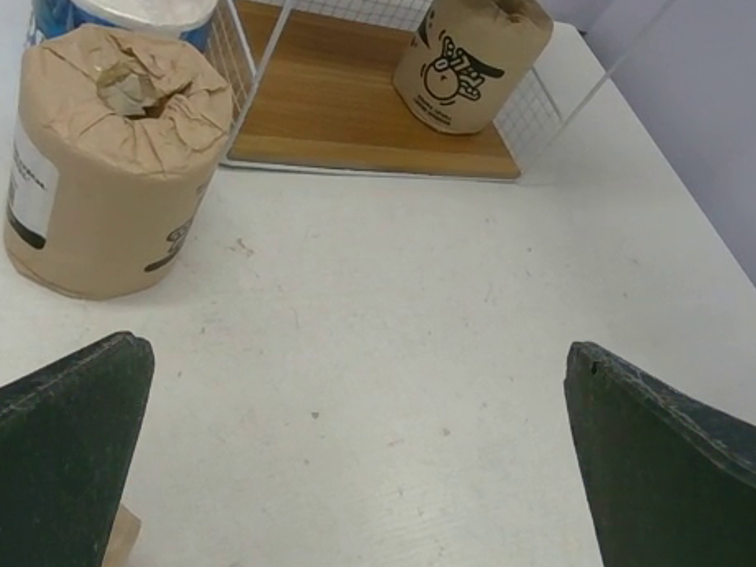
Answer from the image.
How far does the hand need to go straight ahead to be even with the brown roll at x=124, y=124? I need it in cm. 19.3
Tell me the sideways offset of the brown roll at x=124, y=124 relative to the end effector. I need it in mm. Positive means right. -122
